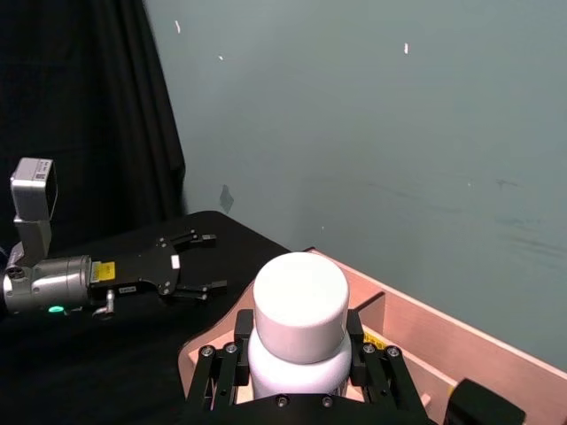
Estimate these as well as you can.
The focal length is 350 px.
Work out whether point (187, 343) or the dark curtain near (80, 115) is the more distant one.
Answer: dark curtain near (80, 115)
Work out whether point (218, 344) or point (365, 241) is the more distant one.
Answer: point (365, 241)
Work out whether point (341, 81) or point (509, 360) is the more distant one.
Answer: point (341, 81)
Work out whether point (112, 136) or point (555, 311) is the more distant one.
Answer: point (112, 136)
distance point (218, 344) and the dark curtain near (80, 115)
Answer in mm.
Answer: 838
